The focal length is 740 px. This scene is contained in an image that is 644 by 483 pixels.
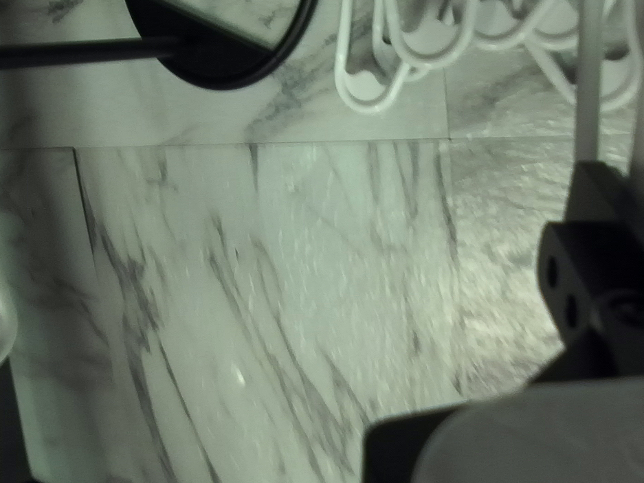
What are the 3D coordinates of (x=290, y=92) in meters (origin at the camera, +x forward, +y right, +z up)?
(0.416, -0.017, 0.082)

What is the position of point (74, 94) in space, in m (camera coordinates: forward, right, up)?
(0.536, -0.176, 0.105)

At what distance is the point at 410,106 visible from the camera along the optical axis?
1.220 feet

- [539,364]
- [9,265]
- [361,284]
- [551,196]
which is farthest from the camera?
[9,265]

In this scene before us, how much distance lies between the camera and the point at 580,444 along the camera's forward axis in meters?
0.076

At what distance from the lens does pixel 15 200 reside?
61.8cm

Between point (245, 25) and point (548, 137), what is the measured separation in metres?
0.187

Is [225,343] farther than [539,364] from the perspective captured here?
Yes

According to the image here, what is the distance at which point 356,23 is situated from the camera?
14.93 inches

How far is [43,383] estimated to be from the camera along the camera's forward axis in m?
0.661

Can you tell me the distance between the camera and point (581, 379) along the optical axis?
10.8 centimetres

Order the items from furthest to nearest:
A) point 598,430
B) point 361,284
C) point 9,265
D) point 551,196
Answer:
point 9,265 → point 361,284 → point 551,196 → point 598,430

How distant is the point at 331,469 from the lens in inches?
18.44

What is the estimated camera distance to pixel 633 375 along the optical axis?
103 mm

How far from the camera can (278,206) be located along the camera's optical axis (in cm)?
44.3

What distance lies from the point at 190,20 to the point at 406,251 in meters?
0.188

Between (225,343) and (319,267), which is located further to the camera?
(225,343)

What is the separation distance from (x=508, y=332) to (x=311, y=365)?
0.136 m

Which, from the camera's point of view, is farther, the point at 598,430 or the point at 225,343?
the point at 225,343

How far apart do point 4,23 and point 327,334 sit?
0.351 meters

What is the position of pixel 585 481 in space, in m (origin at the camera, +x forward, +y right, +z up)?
(0.073, 0.025, -0.023)

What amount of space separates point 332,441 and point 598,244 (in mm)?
348

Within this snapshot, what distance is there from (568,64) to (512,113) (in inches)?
1.34
